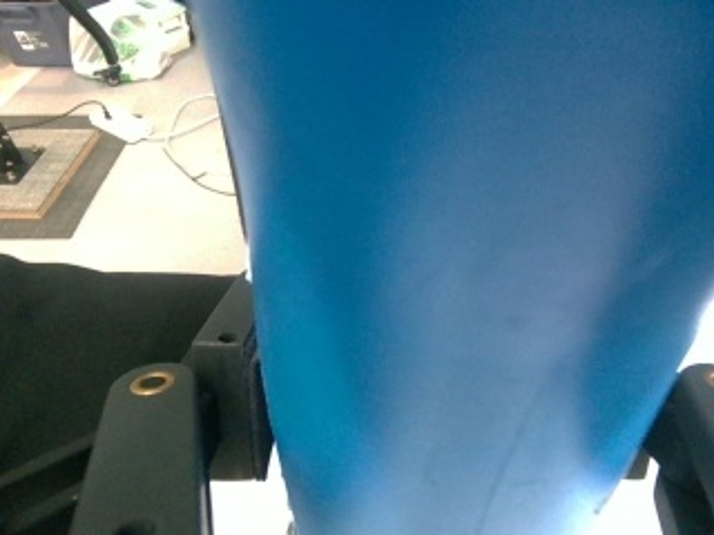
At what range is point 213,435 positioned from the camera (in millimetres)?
78

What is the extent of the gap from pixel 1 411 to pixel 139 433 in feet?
0.850

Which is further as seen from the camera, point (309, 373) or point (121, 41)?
point (121, 41)

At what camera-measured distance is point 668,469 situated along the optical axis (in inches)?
2.78

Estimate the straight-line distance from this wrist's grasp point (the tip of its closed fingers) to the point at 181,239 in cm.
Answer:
158.2

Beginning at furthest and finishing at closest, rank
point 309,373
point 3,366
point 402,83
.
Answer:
point 3,366, point 309,373, point 402,83

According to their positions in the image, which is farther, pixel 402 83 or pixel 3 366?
pixel 3 366

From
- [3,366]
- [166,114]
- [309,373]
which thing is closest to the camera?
[309,373]

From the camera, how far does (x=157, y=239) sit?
1594 millimetres

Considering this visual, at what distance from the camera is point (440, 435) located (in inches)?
2.38

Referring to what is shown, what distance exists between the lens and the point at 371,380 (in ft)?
0.187

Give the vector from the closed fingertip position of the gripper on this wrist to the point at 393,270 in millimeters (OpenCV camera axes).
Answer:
(-7, -6, -64)

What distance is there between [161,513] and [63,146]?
239.3 cm

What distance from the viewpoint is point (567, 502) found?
0.070 meters

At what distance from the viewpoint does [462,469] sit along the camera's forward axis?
2.51 inches

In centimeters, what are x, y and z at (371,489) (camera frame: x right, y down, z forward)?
(0.2, 3.2, 6.9)

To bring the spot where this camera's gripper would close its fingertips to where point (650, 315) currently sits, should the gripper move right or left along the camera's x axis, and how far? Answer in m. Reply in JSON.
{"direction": "right", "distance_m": 0.021}

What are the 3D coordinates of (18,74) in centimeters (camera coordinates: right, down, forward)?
(-191.7, -109.6, 275.5)

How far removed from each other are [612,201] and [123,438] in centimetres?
6.2

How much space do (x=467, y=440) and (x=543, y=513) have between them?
22mm

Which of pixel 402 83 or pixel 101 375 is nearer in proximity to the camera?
pixel 402 83

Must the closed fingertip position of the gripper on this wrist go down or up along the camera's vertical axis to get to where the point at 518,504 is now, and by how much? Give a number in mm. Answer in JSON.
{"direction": "down", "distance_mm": 27}

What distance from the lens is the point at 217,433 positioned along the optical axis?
8.0cm

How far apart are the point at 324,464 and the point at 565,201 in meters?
0.049

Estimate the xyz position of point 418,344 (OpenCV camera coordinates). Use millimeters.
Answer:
(7, 8, 53)

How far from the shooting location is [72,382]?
0.272 m

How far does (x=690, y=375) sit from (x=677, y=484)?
0.016 meters
